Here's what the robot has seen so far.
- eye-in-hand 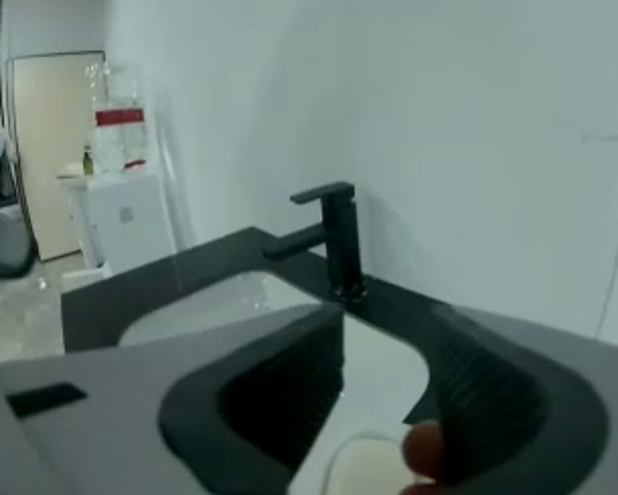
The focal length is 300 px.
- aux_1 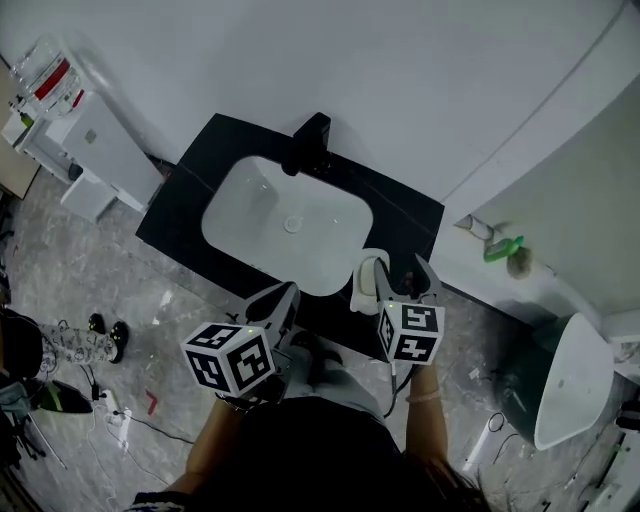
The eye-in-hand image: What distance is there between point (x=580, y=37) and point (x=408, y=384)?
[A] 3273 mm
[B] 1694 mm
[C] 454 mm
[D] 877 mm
C

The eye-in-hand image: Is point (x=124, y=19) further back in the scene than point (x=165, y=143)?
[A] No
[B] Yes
B

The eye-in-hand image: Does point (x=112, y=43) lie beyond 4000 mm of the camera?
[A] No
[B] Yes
A

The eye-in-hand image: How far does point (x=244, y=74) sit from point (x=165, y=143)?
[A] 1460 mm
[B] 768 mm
B

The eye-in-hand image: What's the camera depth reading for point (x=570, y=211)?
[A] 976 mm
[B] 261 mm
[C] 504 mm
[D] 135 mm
B

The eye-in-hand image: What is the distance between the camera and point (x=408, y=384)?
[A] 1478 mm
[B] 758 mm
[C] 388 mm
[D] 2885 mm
C

